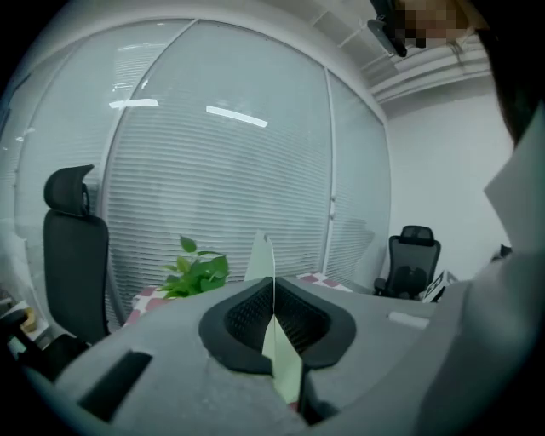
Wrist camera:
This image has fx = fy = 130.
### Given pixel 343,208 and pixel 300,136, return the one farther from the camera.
pixel 343,208

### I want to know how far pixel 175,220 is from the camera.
~416 millimetres

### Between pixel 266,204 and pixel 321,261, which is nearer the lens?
pixel 266,204

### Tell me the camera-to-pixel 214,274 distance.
~303 millimetres

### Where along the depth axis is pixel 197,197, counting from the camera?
~447 millimetres

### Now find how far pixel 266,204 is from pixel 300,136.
~424 millimetres

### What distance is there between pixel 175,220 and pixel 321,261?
~783 millimetres

